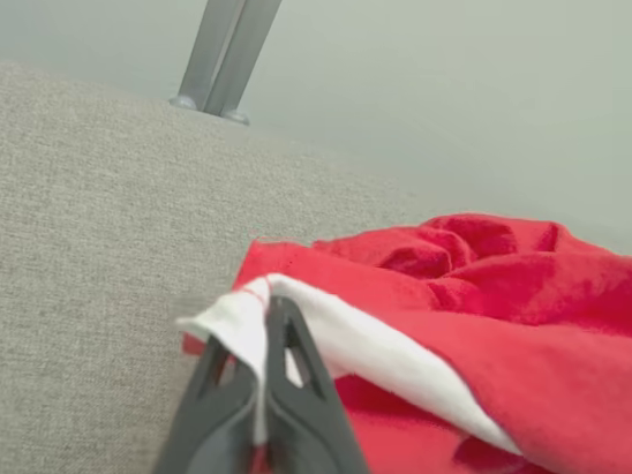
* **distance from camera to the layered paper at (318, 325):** Not in the image.
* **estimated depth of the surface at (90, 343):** 18.9 cm.
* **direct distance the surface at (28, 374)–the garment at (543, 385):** 15.4 cm.
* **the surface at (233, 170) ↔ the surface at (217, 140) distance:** 3.9 cm.
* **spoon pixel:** Not visible.
